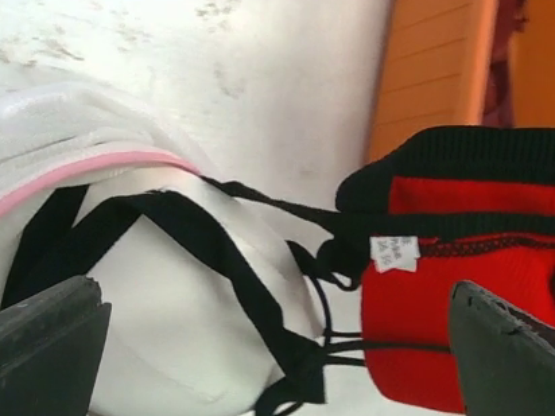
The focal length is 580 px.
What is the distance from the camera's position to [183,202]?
0.725ft

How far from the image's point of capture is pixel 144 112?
311 millimetres

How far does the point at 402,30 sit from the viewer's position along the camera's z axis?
0.450 metres

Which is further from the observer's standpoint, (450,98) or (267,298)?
(450,98)

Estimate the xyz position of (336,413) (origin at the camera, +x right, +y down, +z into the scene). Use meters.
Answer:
(0.045, 0.157, 0.438)

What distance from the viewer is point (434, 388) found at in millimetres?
210

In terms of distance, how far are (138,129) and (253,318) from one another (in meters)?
0.132

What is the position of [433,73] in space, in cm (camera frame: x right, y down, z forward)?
(10.8, -9.3, 40.4)

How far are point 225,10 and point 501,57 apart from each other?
0.336 m

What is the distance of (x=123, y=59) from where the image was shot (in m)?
0.310

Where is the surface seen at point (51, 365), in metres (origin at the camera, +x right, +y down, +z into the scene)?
(-0.045, 0.032, 0.117)

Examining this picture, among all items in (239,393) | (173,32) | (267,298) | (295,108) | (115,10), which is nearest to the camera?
(267,298)

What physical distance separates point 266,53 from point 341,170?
4.23 inches

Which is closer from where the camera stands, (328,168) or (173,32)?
(173,32)

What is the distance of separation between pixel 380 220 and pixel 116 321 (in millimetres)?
108

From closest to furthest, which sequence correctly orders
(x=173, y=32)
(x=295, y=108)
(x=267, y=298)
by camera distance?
(x=267, y=298)
(x=173, y=32)
(x=295, y=108)

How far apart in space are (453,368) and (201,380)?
9.7cm

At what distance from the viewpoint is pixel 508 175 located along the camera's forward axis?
18.4 cm

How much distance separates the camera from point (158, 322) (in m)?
0.226

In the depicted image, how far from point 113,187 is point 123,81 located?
0.318 ft

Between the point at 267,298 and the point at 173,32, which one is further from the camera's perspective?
the point at 173,32

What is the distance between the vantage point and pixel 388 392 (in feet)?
0.725

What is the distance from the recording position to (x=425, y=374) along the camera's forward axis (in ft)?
0.687
